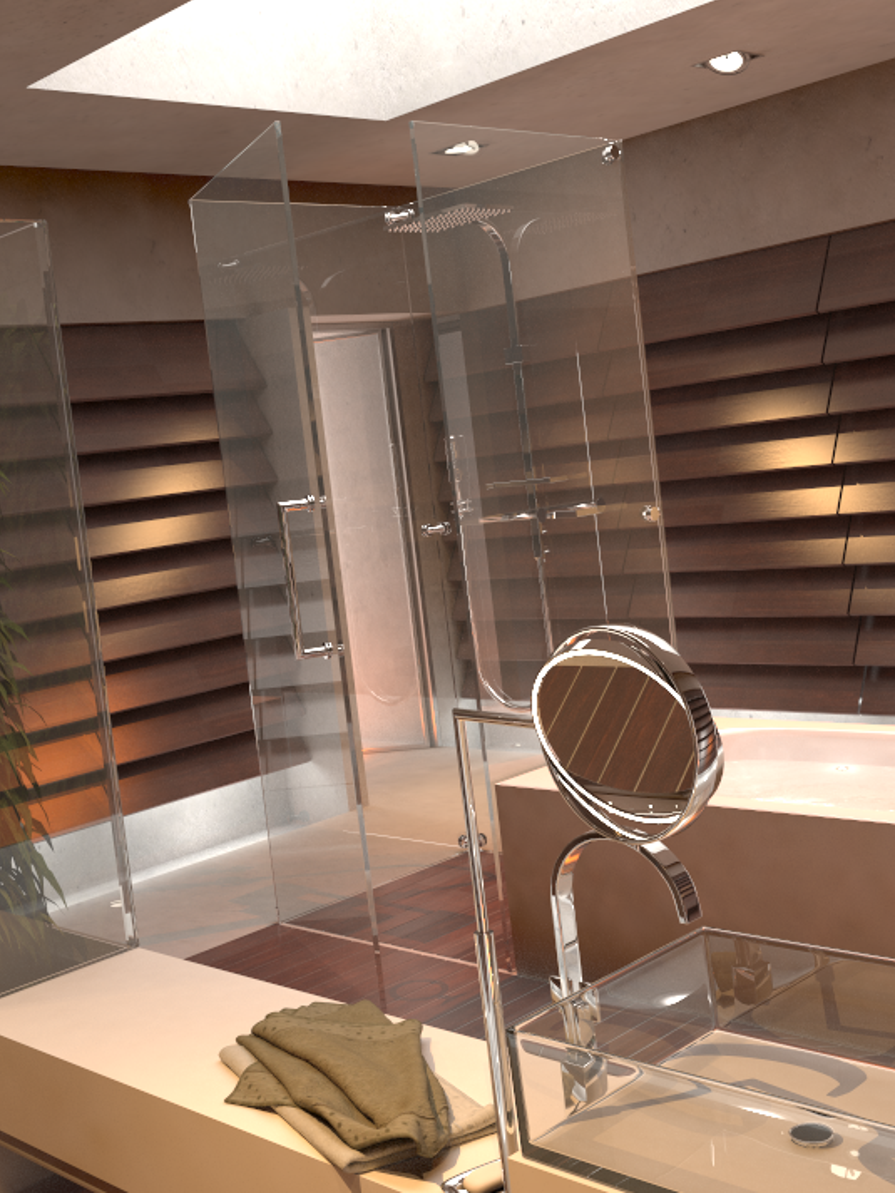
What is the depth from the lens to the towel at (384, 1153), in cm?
178.2
